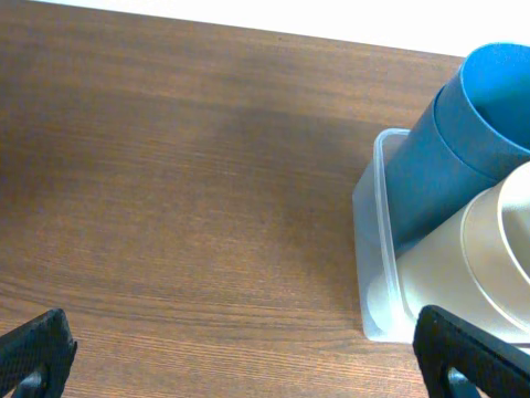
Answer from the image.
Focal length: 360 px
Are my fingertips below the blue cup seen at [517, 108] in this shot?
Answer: yes
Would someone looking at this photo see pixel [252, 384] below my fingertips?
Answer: yes
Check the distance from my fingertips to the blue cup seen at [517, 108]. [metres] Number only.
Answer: 0.282
